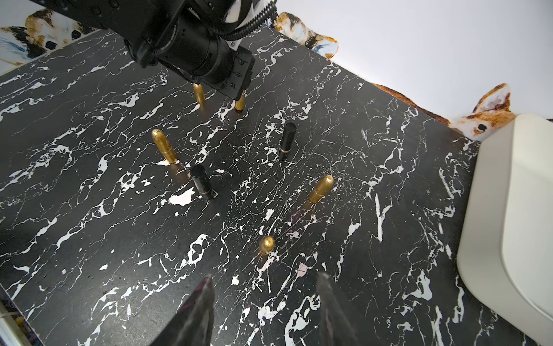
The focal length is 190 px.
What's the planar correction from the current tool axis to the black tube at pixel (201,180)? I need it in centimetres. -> Left 9.4 centimetres, down 3.8 centimetres.
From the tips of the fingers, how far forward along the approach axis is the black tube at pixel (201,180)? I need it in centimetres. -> Roughly 17.2 centimetres.
